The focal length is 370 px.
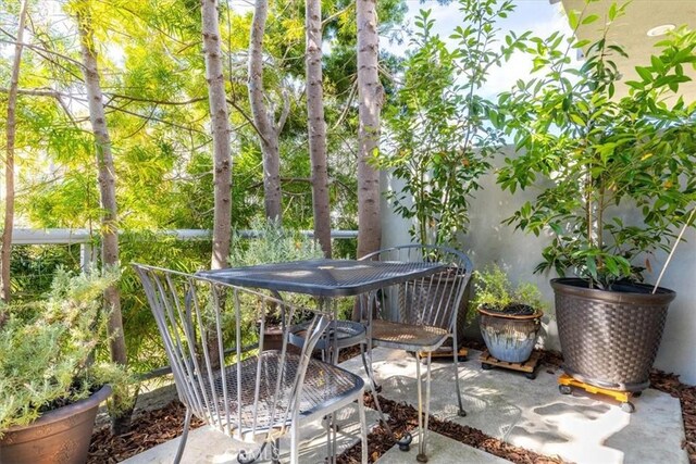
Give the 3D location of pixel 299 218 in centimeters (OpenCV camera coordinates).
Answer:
(-59, -16, 459)

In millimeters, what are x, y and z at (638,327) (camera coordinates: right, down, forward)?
(1765, 581, 2275)

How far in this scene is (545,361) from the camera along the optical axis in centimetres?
313

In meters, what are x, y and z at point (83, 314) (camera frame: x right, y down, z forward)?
(-1.20, 0.38, 1.70)

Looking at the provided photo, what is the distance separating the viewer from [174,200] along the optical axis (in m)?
2.93

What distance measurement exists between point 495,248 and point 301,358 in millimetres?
2926

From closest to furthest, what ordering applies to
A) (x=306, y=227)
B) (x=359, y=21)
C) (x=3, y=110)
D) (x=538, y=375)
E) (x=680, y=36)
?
(x=3, y=110) < (x=680, y=36) < (x=538, y=375) < (x=359, y=21) < (x=306, y=227)

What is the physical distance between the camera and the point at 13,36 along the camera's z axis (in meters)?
1.75

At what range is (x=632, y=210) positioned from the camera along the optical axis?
115 inches

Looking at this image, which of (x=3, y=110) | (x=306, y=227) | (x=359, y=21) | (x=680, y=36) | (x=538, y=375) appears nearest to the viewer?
(x=3, y=110)

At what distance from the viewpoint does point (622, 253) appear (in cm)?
287

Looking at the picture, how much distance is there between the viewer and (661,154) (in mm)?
2152

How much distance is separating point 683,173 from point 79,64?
3700 millimetres

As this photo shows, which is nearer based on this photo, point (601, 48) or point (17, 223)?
point (17, 223)

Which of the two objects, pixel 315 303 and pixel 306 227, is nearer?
pixel 315 303

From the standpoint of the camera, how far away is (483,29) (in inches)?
116

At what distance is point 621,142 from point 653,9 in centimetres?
217

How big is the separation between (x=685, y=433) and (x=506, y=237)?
183 cm

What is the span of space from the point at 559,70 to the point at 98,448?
3415mm

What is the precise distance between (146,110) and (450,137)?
2.38 m

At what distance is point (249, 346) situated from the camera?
9.61 ft

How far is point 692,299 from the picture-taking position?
8.80 feet

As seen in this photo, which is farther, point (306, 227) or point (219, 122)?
point (306, 227)
